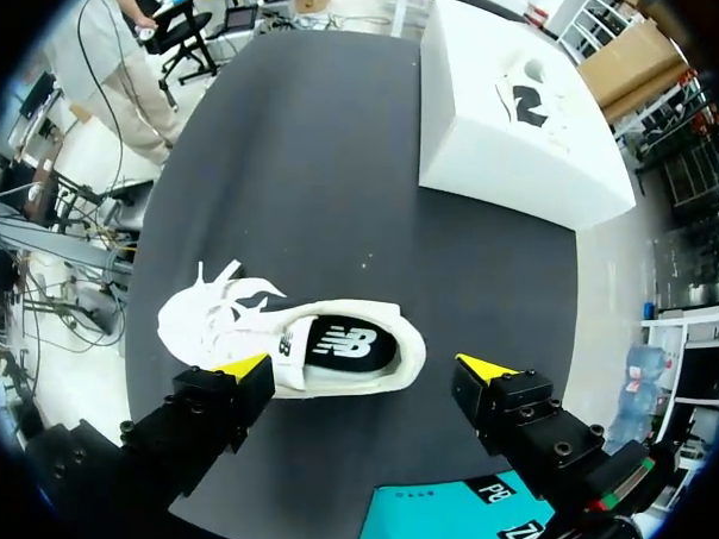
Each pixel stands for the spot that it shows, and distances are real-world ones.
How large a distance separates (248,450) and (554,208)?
53.0 centimetres

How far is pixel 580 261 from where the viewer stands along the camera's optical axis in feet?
1.009

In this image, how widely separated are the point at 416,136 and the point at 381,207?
13.0cm

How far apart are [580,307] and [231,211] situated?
0.550 m

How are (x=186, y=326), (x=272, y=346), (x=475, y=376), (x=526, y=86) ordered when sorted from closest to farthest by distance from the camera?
1. (x=475, y=376)
2. (x=272, y=346)
3. (x=186, y=326)
4. (x=526, y=86)

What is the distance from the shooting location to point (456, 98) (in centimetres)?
17.1

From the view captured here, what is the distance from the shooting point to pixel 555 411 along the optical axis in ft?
0.174

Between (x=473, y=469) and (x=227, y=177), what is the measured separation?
542 mm

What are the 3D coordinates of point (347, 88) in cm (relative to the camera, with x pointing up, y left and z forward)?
(29.3, 2.2, 33.2)

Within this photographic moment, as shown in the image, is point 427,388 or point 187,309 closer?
point 187,309

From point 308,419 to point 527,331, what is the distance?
309mm

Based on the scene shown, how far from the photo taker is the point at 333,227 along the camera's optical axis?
29.4cm

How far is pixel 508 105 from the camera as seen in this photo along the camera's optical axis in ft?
1.081

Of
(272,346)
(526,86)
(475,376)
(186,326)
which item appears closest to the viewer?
(475,376)

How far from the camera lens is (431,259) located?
0.294m

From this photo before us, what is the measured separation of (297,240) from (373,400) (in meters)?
0.207

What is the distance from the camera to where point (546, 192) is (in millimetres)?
235

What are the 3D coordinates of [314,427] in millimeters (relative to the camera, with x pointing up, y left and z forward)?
(-189, 54, 256)

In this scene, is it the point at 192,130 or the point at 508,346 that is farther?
the point at 192,130

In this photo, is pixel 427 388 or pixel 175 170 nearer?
pixel 427 388

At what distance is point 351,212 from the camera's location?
29.8 cm

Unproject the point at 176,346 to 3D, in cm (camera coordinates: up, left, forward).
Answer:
(-8.4, 19.9, 21.2)

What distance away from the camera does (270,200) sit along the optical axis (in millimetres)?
295
